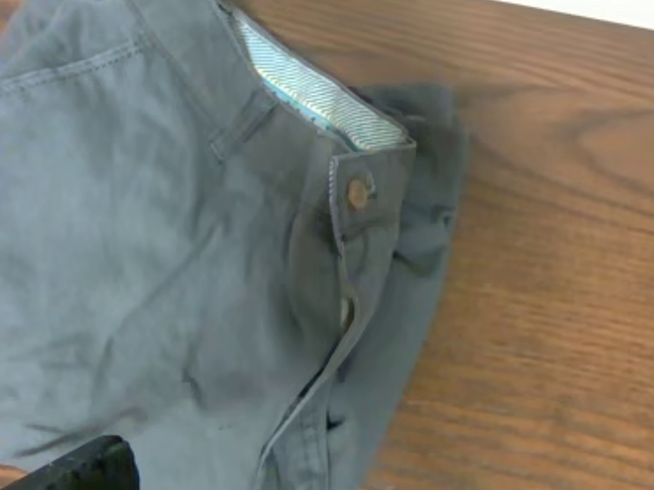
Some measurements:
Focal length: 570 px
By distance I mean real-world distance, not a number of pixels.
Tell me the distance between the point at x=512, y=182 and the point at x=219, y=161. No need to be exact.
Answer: Roughly 7 inches
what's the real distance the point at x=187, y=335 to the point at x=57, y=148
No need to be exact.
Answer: Roughly 4 inches
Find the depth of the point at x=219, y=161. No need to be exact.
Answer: Roughly 13 inches
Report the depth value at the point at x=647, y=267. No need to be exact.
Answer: Roughly 13 inches
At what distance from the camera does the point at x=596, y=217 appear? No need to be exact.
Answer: Roughly 13 inches
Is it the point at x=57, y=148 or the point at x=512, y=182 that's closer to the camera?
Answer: The point at x=57, y=148
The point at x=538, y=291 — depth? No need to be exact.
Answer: Roughly 13 inches
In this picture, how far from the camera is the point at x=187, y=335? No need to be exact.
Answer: Roughly 11 inches
